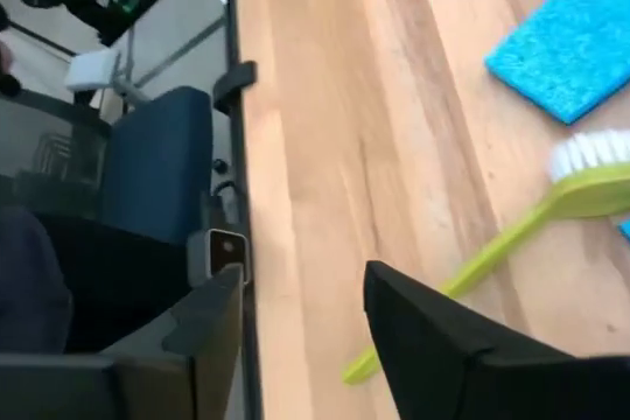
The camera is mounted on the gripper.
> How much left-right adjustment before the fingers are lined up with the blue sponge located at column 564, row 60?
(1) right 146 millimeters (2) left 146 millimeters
(1) right 146 millimeters
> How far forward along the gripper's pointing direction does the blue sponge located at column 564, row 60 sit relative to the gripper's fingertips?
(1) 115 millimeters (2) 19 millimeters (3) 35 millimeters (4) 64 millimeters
(1) 115 millimeters
